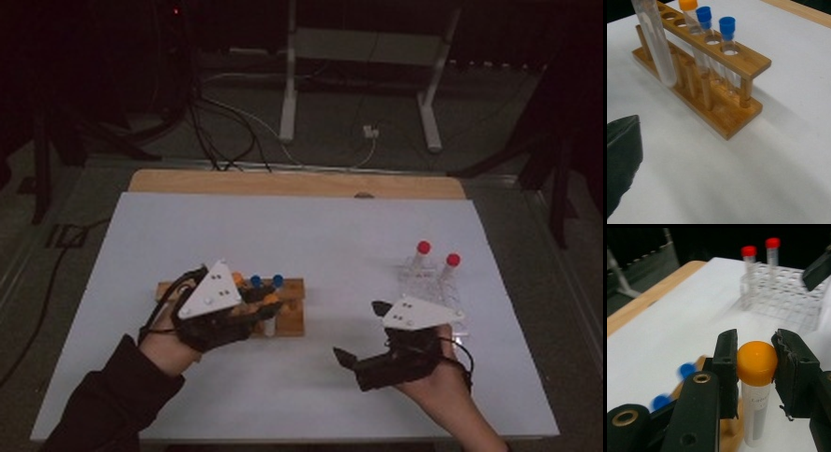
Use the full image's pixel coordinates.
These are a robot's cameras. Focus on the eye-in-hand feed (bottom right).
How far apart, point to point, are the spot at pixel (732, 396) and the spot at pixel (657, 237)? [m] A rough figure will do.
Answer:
2.7 m
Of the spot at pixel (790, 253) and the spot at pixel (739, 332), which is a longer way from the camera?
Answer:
the spot at pixel (790, 253)
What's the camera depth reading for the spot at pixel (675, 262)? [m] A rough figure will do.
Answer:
2.1 m
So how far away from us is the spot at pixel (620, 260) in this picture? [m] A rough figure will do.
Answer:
2.1 m
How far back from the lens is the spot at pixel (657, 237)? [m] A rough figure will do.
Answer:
2.4 m
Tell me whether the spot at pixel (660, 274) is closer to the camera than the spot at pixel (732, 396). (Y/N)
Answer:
N
